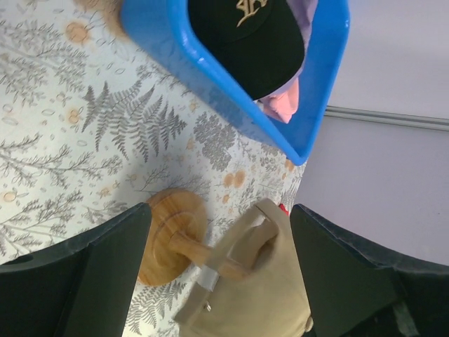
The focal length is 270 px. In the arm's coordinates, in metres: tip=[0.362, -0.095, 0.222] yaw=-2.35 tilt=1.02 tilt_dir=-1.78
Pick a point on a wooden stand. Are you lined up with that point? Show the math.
Wooden stand: pixel (178, 228)
Where the gripper would land if it went straight down: (44, 141)
Gap right in the picture: about 0.140 m
Gap up in the picture: about -0.166 m
Picture right, in the arm's axes = (cos(yaw), sin(yaw)) = (cos(-2.35), sin(-2.35)) = (-0.703, -0.711)
Picture up, in the arm's axes = (-sin(yaw), cos(yaw)) = (0.711, -0.703)
Move = gap right * picture right + gap up * picture up = 0.140 * (-0.703, -0.711) + (-0.166) * (0.711, -0.703) = (-0.216, 0.017) m
New position = tip + move = (0.362, -0.095) + (-0.216, 0.017) = (0.146, -0.078) m
Distance to move = sqrt((-0.216)^2 + 0.017^2) = 0.217 m
Lined up (within 0.02 m)? 0.217 >= 0.02, so no
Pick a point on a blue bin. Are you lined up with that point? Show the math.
Blue bin: pixel (156, 24)
Where the gripper would land if it went straight down: (44, 141)
Gap right in the picture: about 0.082 m
Gap up in the picture: about 0.103 m
Picture right, in the arm's axes = (cos(yaw), sin(yaw)) = (cos(-2.35), sin(-2.35)) = (-0.703, -0.711)
Picture up, in the arm's axes = (-sin(yaw), cos(yaw)) = (0.711, -0.703)
Move = gap right * picture right + gap up * picture up = 0.082 * (-0.703, -0.711) + 0.103 * (0.711, -0.703) = (0.016, -0.131) m
New position = tip + move = (0.362, -0.095) + (0.016, -0.131) = (0.378, -0.226) m
Distance to move = sqrt(0.016^2 + (-0.131)^2) = 0.132 m
Lined up (within 0.02 m)? 0.132 >= 0.02, so no
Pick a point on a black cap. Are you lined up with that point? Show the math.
Black cap: pixel (253, 36)
Where the gripper would land if it went straight down: (44, 141)
Gap right in the picture: about 0.210 m
Gap up in the picture: about 0.099 m
Picture right, in the arm's axes = (cos(yaw), sin(yaw)) = (cos(-2.35), sin(-2.35)) = (-0.703, -0.711)
Picture up, in the arm's axes = (-sin(yaw), cos(yaw)) = (0.711, -0.703)
Move = gap right * picture right + gap up * picture up = 0.210 * (-0.703, -0.711) + 0.099 * (0.711, -0.703) = (-0.077, -0.219) m
New position = tip + move = (0.362, -0.095) + (-0.077, -0.219) = (0.285, -0.314) m
Distance to move = sqrt((-0.077)^2 + (-0.219)^2) = 0.232 m
Lined up (within 0.02 m)? 0.232 >= 0.02, so no
